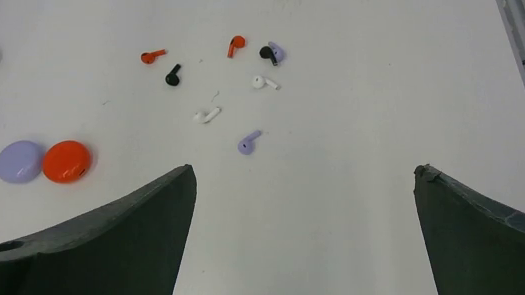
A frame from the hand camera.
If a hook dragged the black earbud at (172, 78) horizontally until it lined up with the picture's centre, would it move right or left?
right

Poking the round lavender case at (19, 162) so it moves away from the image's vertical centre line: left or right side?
right

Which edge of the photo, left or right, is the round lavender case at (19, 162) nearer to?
left

